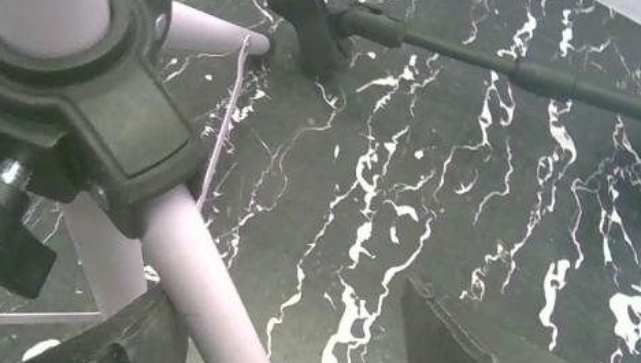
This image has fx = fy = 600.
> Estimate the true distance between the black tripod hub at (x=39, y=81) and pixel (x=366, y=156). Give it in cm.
31.9 cm
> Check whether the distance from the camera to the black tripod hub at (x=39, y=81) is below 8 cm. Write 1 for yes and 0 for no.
0
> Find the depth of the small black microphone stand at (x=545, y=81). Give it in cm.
40.4 cm
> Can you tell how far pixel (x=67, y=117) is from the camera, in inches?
4.0 in
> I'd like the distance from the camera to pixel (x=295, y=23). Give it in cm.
41.6 cm
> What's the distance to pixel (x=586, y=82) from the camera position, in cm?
40.7 cm
